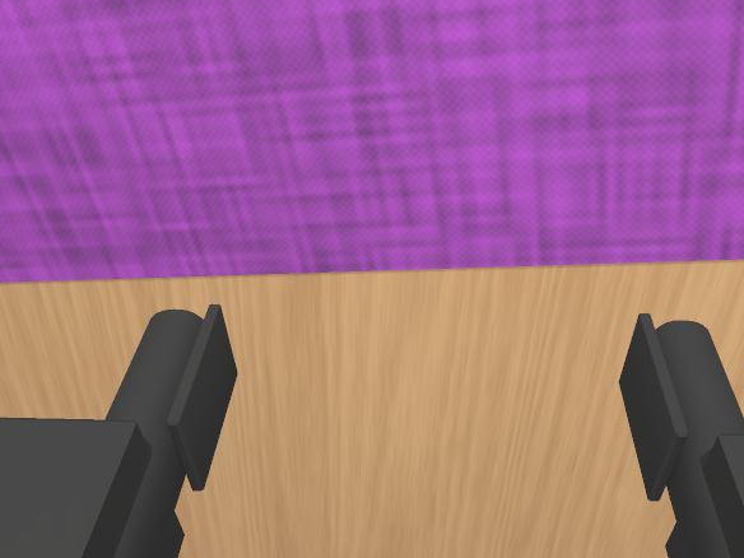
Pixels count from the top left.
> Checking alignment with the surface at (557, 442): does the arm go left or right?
right
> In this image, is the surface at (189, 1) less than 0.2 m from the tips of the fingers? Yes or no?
yes
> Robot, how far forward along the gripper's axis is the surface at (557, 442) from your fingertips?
0.056 m
